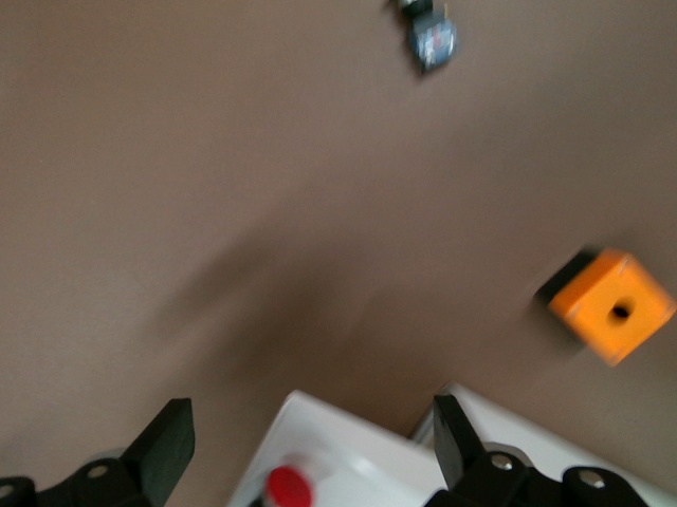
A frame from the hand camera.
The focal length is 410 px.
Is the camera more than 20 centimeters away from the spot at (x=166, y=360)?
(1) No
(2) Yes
(2) Yes
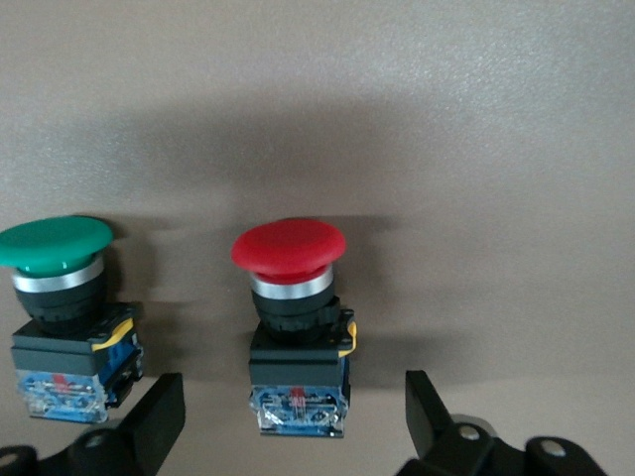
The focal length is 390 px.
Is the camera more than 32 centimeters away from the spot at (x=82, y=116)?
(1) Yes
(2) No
(2) No
